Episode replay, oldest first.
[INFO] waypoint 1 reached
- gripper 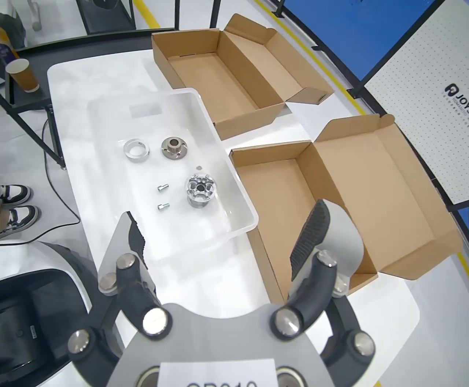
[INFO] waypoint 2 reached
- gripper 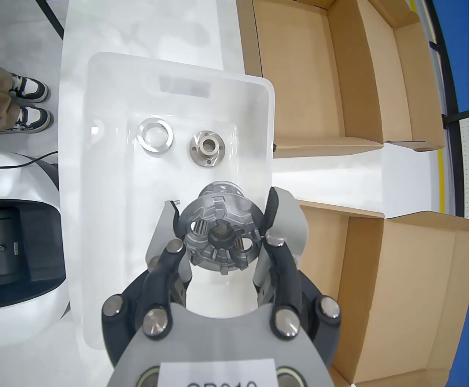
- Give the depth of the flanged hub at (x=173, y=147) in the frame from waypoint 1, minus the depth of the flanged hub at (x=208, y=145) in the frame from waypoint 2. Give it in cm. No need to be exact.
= 9
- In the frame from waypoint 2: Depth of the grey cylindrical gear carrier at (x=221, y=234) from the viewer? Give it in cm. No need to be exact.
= 12
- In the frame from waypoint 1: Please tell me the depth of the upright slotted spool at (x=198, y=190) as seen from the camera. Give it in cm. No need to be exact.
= 31
